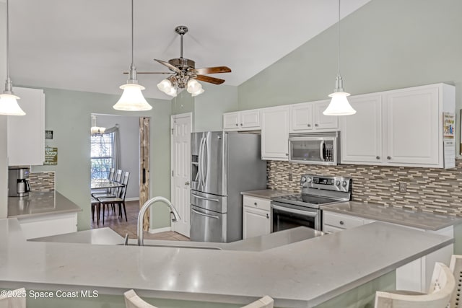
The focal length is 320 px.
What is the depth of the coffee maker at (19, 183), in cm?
365.6
